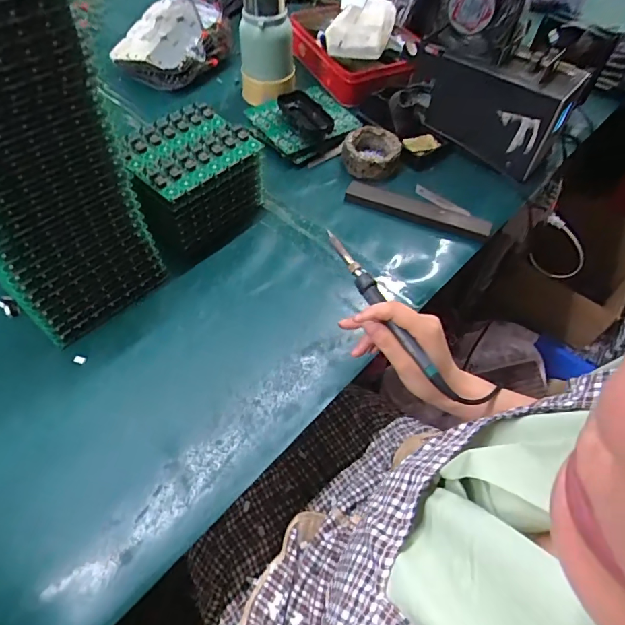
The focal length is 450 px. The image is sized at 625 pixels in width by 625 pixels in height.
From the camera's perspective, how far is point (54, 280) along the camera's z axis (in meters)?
0.463

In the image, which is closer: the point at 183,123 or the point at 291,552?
the point at 291,552

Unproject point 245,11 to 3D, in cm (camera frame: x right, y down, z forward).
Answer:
(-10.2, -46.0, 68.6)

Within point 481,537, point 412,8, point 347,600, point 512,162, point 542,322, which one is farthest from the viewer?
point 542,322

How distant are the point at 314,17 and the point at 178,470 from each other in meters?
0.853

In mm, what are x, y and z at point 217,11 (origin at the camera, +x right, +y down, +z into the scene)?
(-168, -533, 794)

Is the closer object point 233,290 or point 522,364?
point 233,290

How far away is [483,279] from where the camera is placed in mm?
1062

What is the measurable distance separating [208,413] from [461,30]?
0.618 metres

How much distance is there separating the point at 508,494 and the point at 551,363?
3.253 ft

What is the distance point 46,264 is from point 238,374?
0.731 ft

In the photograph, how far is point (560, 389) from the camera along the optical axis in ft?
3.514

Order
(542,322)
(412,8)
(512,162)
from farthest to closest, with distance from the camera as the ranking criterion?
1. (542,322)
2. (412,8)
3. (512,162)

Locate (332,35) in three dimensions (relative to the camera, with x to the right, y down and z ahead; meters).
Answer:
(0.033, -0.454, 0.736)

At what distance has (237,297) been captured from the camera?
54.0 cm

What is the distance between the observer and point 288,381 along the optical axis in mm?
490

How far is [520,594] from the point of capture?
0.192m

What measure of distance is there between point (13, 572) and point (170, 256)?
353 millimetres

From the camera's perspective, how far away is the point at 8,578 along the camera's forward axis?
369 millimetres

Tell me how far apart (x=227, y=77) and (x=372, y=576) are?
2.755 feet

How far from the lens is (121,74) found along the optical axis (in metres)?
0.803

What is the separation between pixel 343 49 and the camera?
29.47 inches

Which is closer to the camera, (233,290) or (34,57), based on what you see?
(34,57)
